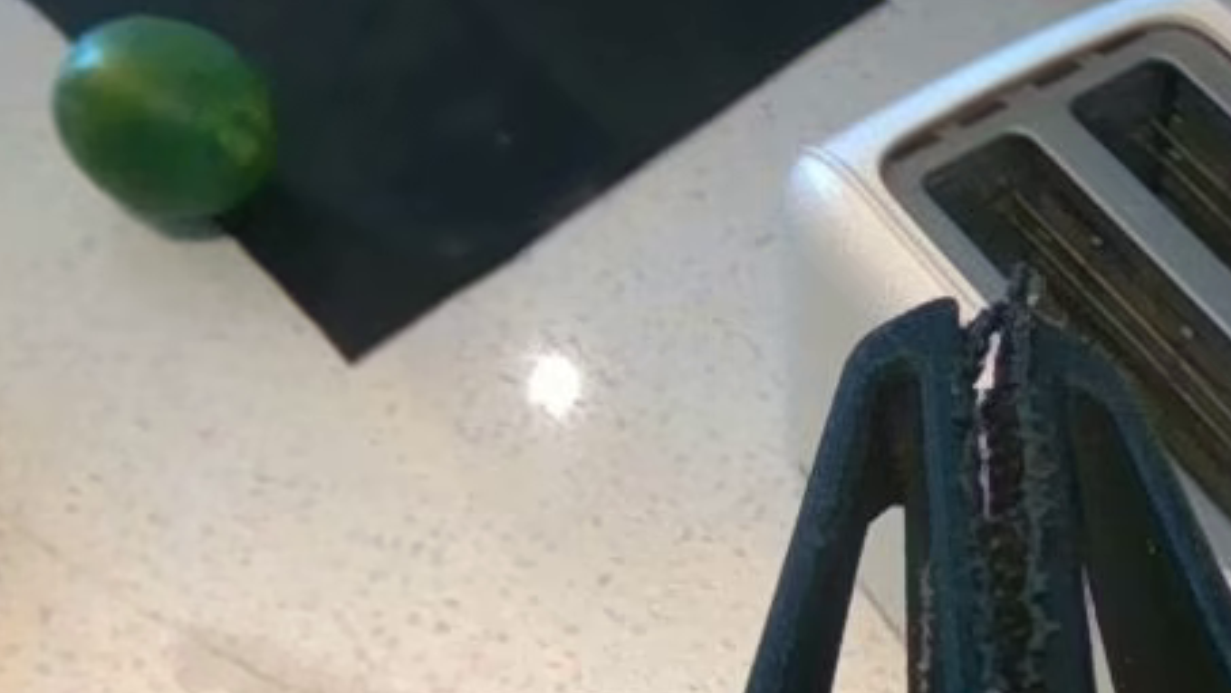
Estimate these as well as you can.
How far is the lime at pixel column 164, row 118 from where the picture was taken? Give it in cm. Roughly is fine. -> Depth: 57 cm.
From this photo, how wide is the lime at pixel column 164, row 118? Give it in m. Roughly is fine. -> I'd estimate 0.07 m.
